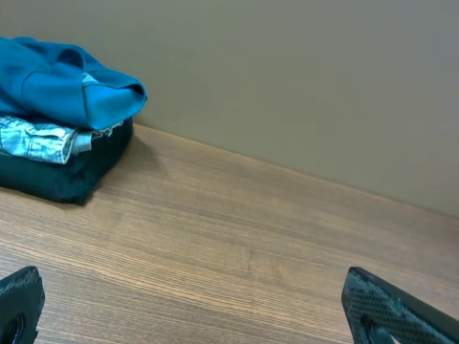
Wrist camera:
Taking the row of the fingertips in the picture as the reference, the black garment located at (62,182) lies above it.
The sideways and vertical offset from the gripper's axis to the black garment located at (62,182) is 16 centimeters left and 10 centimeters down.
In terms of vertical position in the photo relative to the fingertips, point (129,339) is further down.
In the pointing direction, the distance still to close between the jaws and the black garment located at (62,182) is 25 centimeters.
